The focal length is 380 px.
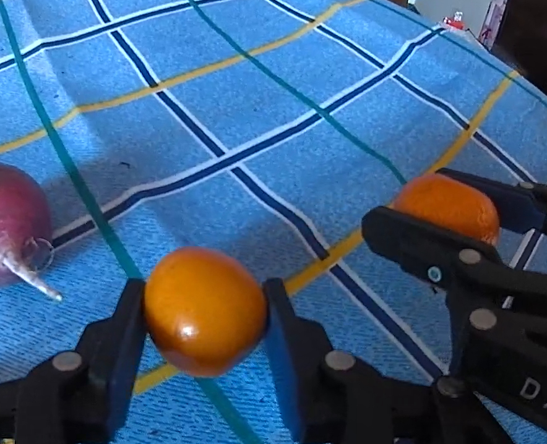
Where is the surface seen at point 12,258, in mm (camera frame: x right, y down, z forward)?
(-86, 14, 105)

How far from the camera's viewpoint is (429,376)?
13.8 centimetres

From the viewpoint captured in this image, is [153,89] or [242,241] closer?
[242,241]

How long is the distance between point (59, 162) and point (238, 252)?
0.11 meters

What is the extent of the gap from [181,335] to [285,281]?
0.07m

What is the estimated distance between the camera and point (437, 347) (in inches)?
5.82

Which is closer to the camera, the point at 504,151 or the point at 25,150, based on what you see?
the point at 25,150

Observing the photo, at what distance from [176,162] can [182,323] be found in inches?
4.61

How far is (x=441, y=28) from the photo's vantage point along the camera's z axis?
283 millimetres

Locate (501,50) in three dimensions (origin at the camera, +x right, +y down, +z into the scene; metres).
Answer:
(1.160, -0.784, 1.467)

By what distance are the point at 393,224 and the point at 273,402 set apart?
7.4cm

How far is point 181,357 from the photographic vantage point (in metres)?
0.09

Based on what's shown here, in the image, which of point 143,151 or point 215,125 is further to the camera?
point 215,125

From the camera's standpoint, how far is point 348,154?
218 mm

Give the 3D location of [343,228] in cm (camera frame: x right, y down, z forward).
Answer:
(3.4, 0.3, 18.2)

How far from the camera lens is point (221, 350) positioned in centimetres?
9.4

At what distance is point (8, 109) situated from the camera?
187mm

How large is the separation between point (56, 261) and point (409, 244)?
0.14m

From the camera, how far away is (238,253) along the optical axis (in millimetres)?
161

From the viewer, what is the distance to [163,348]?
96mm

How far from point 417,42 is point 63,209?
11.14 inches

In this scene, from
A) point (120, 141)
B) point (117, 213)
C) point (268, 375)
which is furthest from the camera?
point (120, 141)

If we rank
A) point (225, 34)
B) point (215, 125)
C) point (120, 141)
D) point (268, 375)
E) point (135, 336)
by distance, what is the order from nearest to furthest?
1. point (135, 336)
2. point (268, 375)
3. point (120, 141)
4. point (215, 125)
5. point (225, 34)
